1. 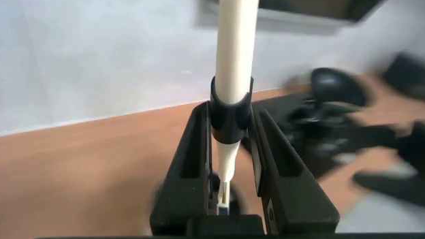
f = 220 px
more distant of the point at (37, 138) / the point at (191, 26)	the point at (191, 26)
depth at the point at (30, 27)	18.7 inches
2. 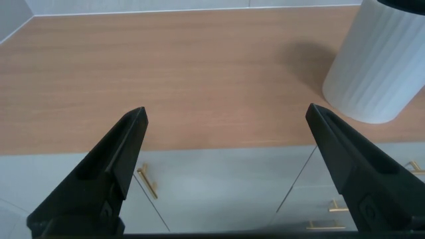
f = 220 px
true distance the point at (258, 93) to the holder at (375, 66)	8.3 inches
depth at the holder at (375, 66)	13.8 inches
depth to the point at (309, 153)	17.2 inches
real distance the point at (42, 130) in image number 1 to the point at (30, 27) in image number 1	10.2 inches
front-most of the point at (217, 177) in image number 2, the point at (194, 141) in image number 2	the point at (194, 141) in image number 2
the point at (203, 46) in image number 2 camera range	23.9 inches
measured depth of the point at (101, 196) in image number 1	19.4 inches
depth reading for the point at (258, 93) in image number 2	18.9 inches
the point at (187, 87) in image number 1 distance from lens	33.5 inches
